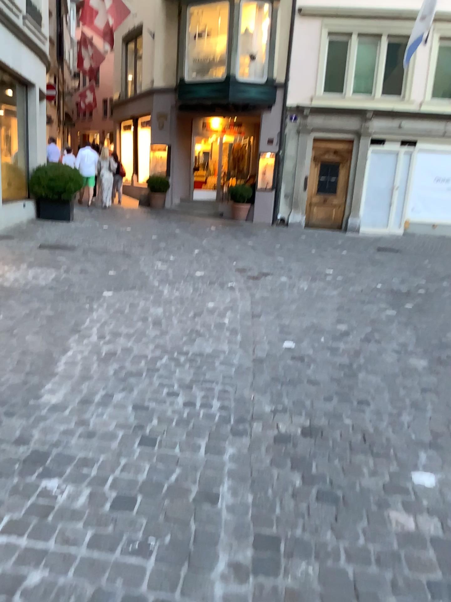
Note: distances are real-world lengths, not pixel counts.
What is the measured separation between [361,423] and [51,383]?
1.70m

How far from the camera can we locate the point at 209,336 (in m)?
3.79

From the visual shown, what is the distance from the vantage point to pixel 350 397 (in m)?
2.89

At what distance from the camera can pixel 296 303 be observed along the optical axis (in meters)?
4.79

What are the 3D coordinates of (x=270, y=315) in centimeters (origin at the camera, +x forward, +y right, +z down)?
(440, 40, 18)

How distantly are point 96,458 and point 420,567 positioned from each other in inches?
51.3

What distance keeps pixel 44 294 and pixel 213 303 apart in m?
1.53

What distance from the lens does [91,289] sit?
4.77m

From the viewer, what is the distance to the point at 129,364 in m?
3.14

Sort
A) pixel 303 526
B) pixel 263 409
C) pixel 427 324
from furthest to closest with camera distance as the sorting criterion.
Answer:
1. pixel 427 324
2. pixel 263 409
3. pixel 303 526

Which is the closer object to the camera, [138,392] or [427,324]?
[138,392]

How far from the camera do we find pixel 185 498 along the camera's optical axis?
1.91 m

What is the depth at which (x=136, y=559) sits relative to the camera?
160 cm

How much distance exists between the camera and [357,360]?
349 cm

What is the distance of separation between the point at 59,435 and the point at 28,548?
2.34 ft

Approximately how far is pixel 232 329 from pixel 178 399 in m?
1.33

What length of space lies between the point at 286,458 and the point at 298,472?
0.11 meters

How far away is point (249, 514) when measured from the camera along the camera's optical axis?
1.86m

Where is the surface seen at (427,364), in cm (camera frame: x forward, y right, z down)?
(345, 141, 49)

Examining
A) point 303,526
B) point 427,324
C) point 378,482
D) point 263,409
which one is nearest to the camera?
point 303,526

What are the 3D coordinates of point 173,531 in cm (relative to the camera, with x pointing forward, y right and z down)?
(174, -18, 83)

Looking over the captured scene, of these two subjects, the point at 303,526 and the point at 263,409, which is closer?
the point at 303,526
